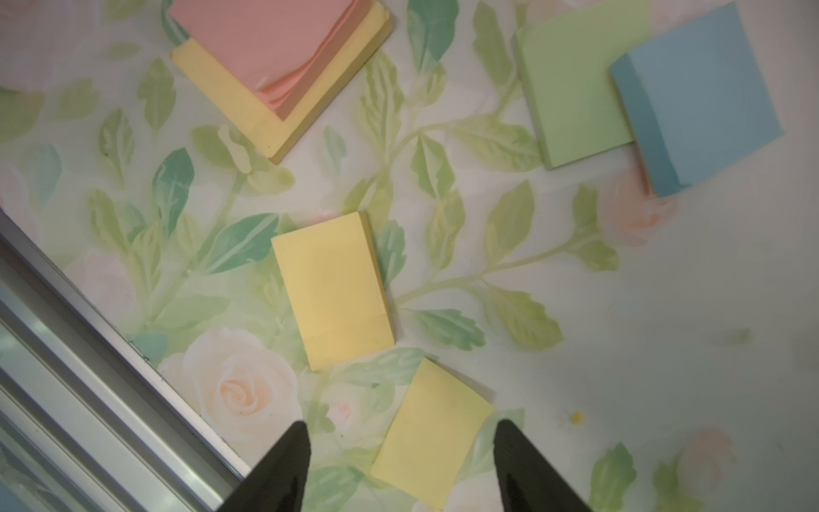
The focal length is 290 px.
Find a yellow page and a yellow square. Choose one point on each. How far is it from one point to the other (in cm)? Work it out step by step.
Yellow page: at (274, 134), depth ≈ 16.8 cm
Yellow square: at (442, 414), depth ≈ 18.5 cm
Difference in the image plane ≈ 19.0 cm
Depth difference = 18.5 - 16.8 = 1.7 cm
Distance = √(difference in the image plane² + depth difference²) = √(19.0² + 1.7²) = 19.1 cm
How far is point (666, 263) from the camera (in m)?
0.182
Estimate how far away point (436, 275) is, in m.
0.182
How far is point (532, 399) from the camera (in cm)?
18.5
